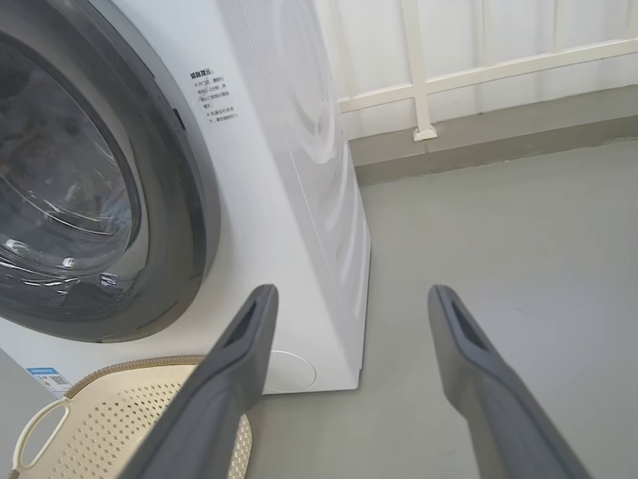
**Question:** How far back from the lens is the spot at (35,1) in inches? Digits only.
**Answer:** 11.4

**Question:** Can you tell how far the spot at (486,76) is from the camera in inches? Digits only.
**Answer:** 40.5

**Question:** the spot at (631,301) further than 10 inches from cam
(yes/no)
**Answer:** yes

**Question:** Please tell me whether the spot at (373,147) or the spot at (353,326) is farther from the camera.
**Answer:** spot at (373,147)

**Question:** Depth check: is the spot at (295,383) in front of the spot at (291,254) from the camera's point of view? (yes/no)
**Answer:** no

